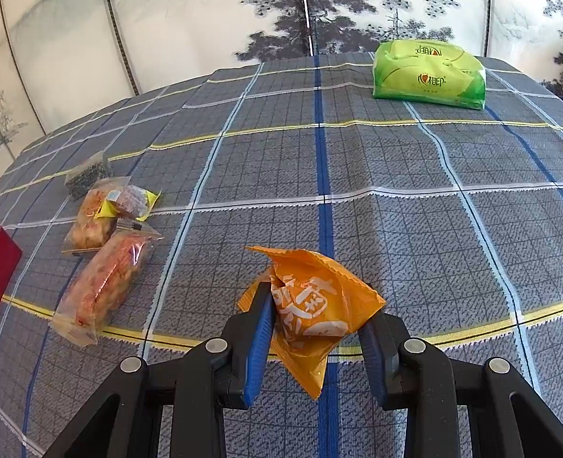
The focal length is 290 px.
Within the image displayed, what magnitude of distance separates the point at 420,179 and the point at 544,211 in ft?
0.348

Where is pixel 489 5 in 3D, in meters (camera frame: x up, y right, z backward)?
(0.581, 0.521, -0.430)

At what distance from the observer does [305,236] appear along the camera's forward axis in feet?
0.599

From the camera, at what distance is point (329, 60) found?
1.433 feet

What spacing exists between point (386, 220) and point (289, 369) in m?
0.113

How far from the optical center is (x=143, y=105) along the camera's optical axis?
1.539 ft

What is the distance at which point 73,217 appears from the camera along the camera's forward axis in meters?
0.259

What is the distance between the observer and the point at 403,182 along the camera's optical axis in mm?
198

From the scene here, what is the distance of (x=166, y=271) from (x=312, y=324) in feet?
0.406

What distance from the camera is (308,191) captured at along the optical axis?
0.210 metres

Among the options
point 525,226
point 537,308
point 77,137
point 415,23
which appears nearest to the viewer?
point 537,308

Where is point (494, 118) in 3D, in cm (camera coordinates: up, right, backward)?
(12.2, 23.4, -24.0)

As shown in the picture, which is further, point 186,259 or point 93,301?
point 186,259

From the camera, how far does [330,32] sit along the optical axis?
0.546 meters

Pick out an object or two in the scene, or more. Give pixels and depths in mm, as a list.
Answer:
- grey checked cloth [406, 236]: 165 mm
- orange packet [312, 301]: 103 mm
- green pack [430, 75]: 252 mm
- small dark packet [86, 174]: 275 mm

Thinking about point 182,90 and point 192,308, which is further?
point 182,90

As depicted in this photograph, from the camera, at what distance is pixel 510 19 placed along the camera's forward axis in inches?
17.15

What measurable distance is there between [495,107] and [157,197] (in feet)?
1.284
